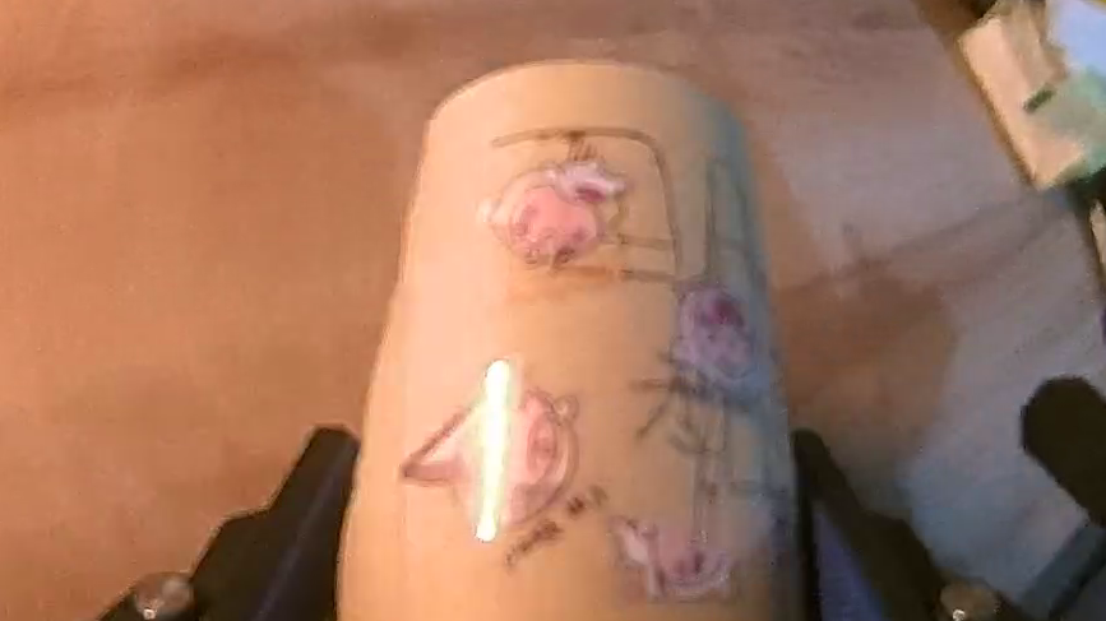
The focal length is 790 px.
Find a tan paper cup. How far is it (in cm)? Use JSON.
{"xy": [568, 551], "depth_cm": 8.0}
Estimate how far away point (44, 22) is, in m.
0.163
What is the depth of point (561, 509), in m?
0.082
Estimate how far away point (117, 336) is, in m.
0.149
